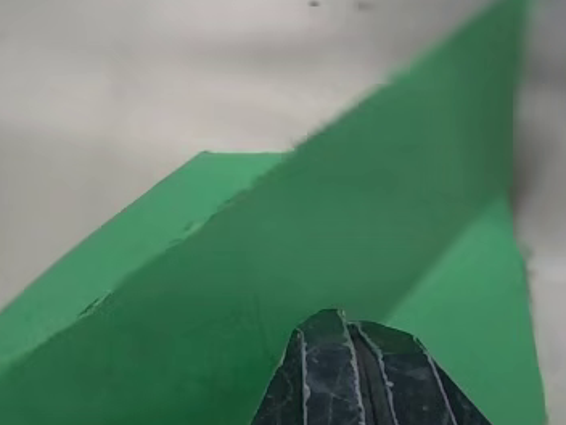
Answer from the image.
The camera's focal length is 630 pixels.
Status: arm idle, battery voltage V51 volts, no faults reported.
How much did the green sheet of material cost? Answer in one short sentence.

I can't tell its price from the photo.

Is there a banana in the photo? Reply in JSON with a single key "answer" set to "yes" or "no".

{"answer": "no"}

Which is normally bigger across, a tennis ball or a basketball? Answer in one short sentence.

A basketball is bigger across than a tennis ball.

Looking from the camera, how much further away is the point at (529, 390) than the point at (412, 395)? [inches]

approx. 1.6 inches

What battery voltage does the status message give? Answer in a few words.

V51 volts

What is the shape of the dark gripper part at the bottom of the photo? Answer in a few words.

Tapered, narrowing toward the top

